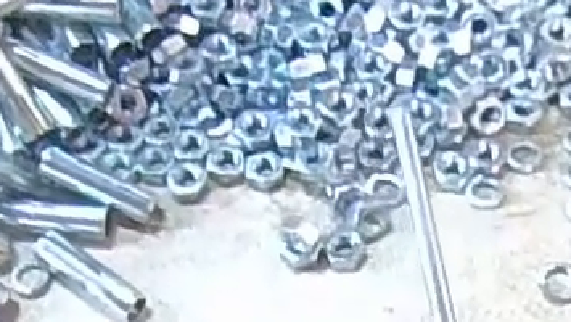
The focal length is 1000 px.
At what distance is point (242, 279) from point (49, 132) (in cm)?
8.7

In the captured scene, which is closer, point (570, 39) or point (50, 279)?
point (50, 279)

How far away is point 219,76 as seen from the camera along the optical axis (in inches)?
14.81

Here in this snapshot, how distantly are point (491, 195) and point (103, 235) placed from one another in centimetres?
13.8

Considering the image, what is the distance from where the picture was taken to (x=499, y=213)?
1.164 feet

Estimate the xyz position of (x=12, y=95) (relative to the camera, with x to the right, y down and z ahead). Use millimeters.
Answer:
(-96, -23, 351)

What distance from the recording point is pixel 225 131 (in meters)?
0.37

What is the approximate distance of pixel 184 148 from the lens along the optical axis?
14.46 inches

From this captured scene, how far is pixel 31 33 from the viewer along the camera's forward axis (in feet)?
1.20

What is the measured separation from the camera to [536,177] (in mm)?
362

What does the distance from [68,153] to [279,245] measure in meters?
0.08

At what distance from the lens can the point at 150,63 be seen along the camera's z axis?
370mm

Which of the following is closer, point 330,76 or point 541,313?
point 541,313

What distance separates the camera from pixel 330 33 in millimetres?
379

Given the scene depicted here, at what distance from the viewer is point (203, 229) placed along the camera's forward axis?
0.36 meters

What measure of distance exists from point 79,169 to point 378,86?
11.3cm

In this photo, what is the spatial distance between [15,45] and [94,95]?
3.4cm

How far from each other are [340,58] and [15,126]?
12.1 cm

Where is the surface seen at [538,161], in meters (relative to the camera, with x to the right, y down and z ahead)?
(0.091, 0.000, 0.366)

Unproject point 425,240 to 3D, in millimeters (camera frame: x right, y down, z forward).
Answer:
(38, 21, 271)

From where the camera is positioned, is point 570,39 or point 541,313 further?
point 570,39
